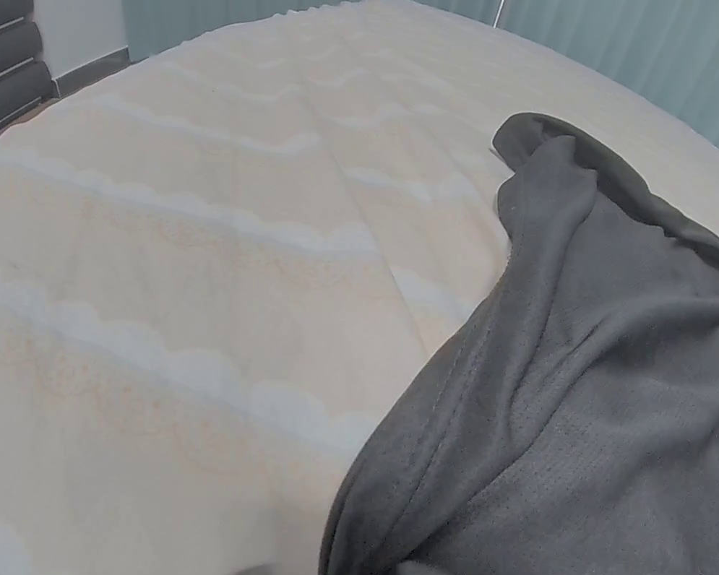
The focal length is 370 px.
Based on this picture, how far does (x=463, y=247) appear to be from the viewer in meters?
0.175

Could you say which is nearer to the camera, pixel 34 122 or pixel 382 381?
pixel 382 381

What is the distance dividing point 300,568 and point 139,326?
0.094 m

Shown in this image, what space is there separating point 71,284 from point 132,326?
0.037 meters

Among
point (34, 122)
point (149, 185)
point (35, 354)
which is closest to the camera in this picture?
point (35, 354)

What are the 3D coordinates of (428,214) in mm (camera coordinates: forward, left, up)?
(189, -34, 37)

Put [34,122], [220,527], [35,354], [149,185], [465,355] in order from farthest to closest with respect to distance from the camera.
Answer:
[34,122] > [149,185] > [465,355] > [35,354] > [220,527]

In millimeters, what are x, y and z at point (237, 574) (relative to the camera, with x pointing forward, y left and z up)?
(71, 30, -69)

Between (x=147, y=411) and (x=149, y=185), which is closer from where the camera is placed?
(x=147, y=411)

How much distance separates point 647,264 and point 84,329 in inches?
12.36

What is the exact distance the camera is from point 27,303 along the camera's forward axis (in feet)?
0.367

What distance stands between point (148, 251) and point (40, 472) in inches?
3.67

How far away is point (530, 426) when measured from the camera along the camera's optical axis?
0.130 m

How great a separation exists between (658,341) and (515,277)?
94 millimetres

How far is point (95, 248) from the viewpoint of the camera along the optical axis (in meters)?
0.137

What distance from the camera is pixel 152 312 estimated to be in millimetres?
121

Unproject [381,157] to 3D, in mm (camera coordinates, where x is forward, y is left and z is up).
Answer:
(222, -13, 76)

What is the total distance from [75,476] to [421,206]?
184 mm

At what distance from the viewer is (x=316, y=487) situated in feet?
0.299

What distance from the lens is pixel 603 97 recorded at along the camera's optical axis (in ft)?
2.076

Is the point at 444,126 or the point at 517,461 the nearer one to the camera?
the point at 517,461

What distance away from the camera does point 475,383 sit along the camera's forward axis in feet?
0.444

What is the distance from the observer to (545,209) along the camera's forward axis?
0.214 m
